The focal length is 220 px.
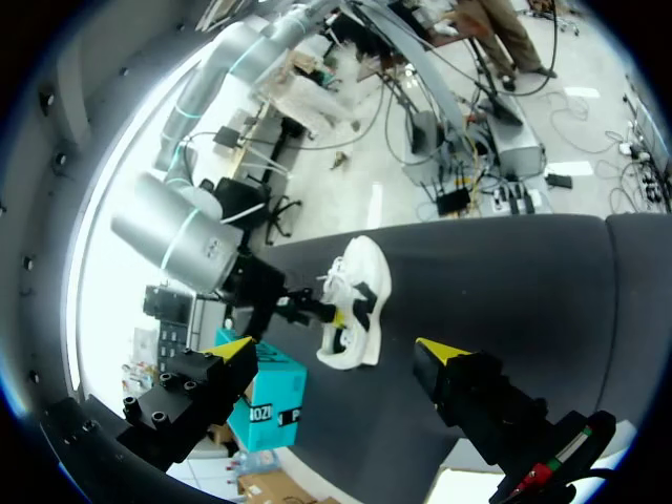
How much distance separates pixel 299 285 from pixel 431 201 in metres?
0.904

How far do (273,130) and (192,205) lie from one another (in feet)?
13.534

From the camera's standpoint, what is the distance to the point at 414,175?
43.01 inches

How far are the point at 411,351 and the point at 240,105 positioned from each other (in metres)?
4.315

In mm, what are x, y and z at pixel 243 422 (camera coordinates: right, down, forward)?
(-312, 549, 539)

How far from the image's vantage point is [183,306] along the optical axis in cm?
215.3

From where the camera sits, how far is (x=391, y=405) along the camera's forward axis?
366mm

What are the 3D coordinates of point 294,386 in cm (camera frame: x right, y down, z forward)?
(-11.4, 34.9, 52.1)

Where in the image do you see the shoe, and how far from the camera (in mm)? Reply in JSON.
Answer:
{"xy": [355, 306], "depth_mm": 408}

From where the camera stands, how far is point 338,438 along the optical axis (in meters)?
0.413

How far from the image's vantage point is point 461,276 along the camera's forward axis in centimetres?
35.8

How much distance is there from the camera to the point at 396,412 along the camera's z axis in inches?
13.87

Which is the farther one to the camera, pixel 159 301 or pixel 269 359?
pixel 159 301

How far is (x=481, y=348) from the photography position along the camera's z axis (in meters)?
0.292

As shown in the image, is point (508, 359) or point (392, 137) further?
point (392, 137)

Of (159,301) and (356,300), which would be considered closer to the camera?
(356,300)

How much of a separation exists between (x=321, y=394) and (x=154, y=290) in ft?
8.209

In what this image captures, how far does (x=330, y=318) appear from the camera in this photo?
381 millimetres
